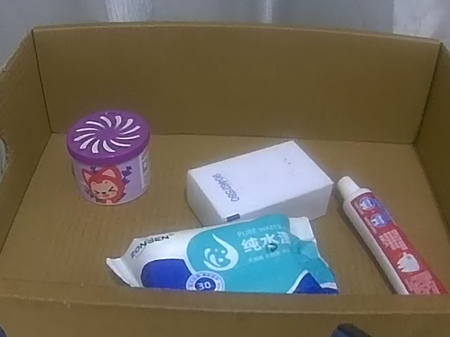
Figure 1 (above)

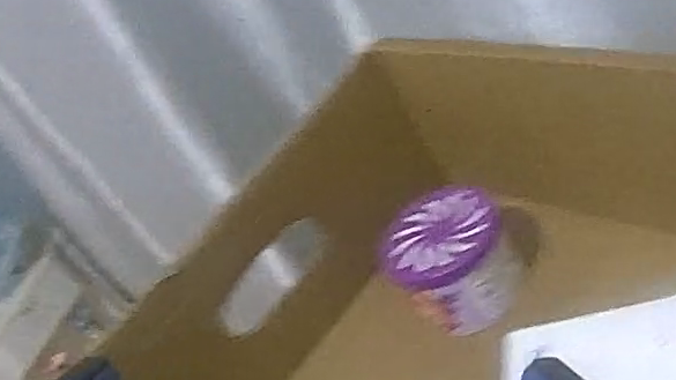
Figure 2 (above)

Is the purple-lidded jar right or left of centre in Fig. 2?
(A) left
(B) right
B
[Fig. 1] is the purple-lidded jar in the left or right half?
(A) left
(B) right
A
